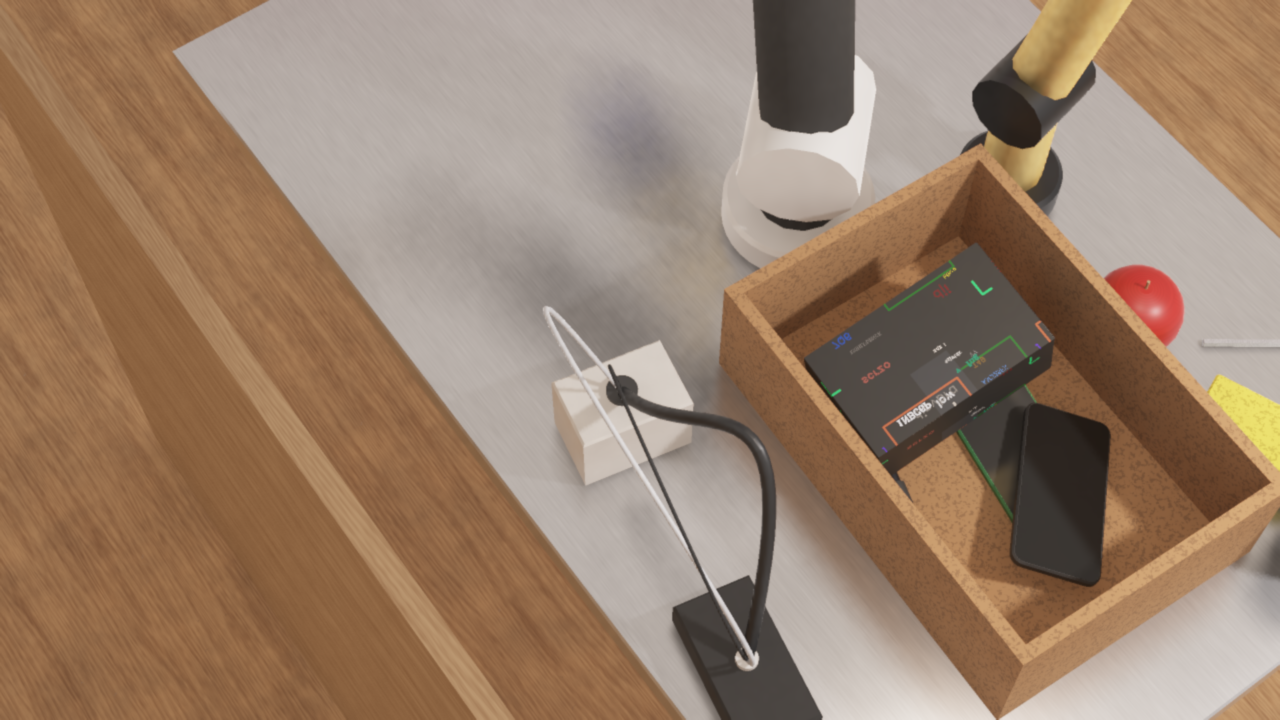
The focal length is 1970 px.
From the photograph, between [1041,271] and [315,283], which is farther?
[315,283]

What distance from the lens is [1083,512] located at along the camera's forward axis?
1.582m

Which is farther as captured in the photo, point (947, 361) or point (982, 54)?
point (982, 54)

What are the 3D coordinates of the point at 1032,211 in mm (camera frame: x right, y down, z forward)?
(321, -121, 1610)

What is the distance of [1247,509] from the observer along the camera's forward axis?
58.16 inches

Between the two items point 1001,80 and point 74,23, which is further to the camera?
point 74,23

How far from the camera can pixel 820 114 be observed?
5.125 feet

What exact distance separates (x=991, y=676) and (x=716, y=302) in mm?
416

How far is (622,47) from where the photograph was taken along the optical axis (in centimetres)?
184.6

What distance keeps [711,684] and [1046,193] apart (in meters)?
0.541

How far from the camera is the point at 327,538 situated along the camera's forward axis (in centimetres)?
143.0

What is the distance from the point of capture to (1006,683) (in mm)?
1463

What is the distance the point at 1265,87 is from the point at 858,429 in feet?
4.295

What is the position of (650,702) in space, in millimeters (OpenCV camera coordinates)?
(12, 379, 2181)

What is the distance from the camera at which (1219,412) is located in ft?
4.980

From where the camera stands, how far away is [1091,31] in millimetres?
1505

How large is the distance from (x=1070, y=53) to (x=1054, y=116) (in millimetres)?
84
